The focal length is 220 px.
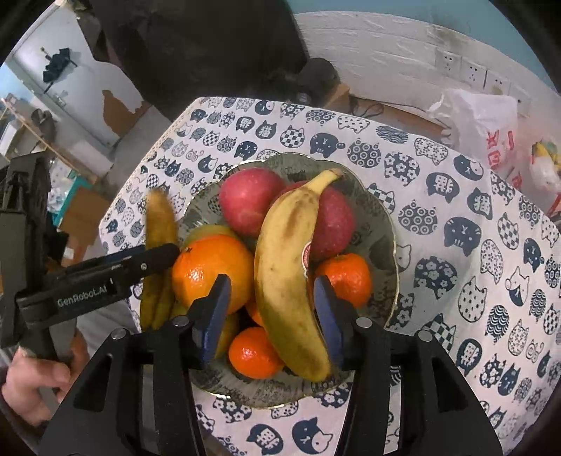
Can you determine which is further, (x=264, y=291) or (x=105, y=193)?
(x=105, y=193)

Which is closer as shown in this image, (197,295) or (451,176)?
(197,295)

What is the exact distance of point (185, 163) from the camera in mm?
375

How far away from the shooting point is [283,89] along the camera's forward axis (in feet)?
2.199

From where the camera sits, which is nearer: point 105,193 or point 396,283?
point 396,283

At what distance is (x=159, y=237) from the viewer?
17.2cm

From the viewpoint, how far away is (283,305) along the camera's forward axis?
0.122m

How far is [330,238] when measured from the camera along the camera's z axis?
159 mm

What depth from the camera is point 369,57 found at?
1.698 ft

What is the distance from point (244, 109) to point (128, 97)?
7.632 feet

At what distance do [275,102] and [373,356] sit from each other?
1.152 feet

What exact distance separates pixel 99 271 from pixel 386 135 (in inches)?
11.55

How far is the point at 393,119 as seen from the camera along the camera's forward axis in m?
0.662

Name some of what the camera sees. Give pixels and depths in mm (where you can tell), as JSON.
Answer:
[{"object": "patterned plate", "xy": [382, 225], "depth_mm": 152}, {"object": "white plastic bag", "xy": [480, 119]}]

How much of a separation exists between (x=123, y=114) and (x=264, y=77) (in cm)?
206.4

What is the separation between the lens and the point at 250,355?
5.73 inches

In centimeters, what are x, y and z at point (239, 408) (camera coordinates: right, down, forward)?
(-3.2, 18.1, 15.8)

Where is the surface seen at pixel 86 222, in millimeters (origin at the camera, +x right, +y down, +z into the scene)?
(-1217, -28, 1042)
